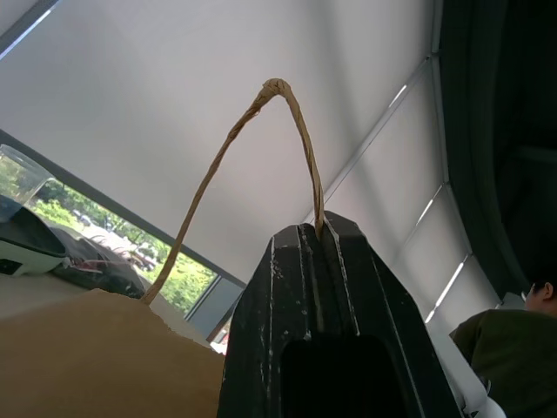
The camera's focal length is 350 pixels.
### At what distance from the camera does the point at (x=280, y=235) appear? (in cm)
Around 8.5 cm

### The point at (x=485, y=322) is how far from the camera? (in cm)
Around 90.9 cm

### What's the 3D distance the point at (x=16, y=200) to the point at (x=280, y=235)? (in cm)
Around 59.0 cm

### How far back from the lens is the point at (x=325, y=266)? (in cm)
Around 7.3 cm

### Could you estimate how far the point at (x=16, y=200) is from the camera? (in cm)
Around 51.6 cm

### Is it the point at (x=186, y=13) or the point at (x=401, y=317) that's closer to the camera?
The point at (x=401, y=317)

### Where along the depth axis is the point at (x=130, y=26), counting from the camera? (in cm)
Around 77.6 cm

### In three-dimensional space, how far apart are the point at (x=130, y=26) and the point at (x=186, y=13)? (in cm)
Around 15.6 cm

